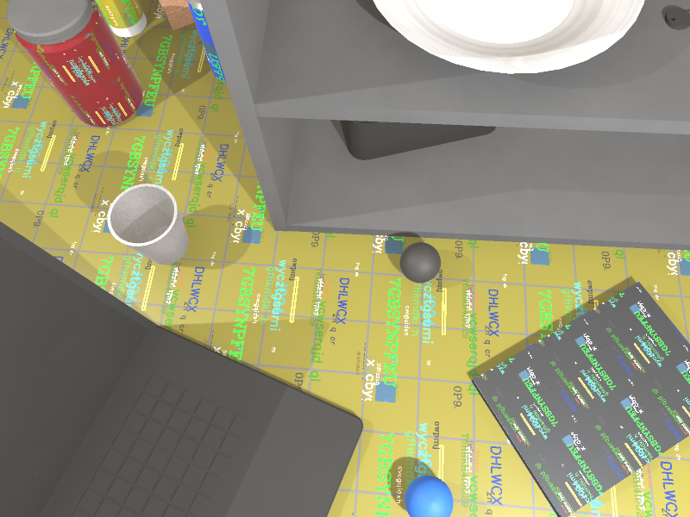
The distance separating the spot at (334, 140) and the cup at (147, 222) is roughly 230 mm.
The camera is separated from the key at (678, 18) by 414 mm.
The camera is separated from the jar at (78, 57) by 551 mm.
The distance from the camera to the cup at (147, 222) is 585 mm.
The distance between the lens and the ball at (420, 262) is 541 mm.
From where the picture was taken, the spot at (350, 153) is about 620 mm away.
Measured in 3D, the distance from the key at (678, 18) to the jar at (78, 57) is 549 mm.
